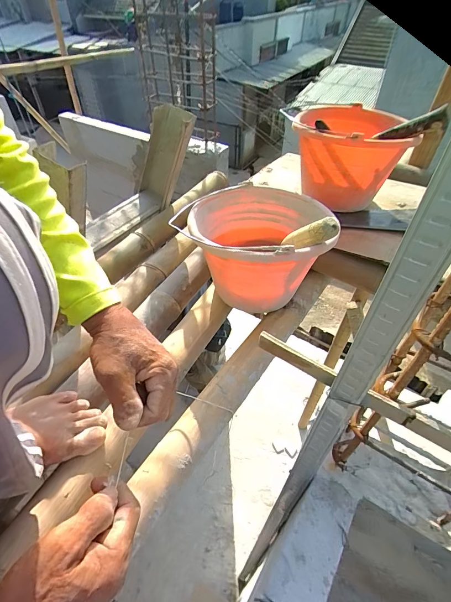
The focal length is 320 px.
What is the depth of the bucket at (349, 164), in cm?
66.7
